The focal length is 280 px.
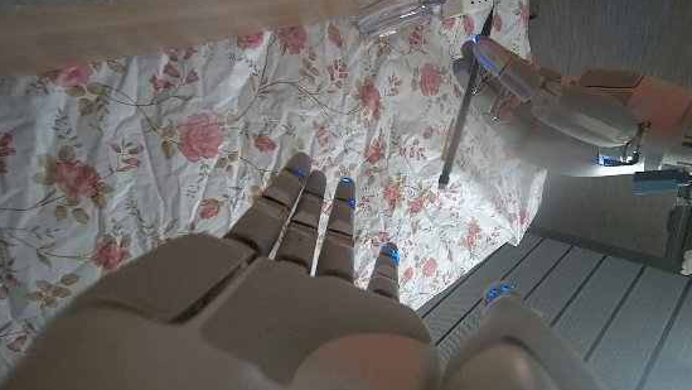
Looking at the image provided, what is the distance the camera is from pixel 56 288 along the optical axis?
502mm

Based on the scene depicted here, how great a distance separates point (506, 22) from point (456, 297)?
1.624 metres

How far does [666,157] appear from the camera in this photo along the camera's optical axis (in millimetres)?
188

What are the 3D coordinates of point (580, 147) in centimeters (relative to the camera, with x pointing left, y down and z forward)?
(-19.6, -3.7, 22.5)

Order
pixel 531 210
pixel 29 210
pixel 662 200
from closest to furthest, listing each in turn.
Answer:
pixel 29 210, pixel 531 210, pixel 662 200

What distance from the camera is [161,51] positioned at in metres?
0.513

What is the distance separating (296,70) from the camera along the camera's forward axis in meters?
0.626

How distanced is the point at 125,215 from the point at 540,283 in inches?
86.27

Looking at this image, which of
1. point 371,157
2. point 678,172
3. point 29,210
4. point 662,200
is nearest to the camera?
point 678,172

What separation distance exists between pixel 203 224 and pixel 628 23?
191.4 centimetres

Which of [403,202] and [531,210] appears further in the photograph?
[531,210]

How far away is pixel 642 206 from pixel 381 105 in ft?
6.138

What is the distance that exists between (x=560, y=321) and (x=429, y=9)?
192.6 cm

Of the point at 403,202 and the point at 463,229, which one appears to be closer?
the point at 403,202

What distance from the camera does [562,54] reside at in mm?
1539

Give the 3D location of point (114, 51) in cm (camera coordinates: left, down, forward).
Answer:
(33.3, -19.0, 44.4)

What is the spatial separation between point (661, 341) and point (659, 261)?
590mm

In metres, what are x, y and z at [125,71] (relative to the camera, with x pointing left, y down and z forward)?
(0.360, -0.186, 0.502)

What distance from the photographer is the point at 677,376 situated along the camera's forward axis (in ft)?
3.576

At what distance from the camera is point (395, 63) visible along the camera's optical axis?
0.724 metres

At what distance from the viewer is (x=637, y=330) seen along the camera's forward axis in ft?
4.296

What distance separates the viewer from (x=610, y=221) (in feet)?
5.687

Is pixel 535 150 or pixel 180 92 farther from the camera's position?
pixel 180 92
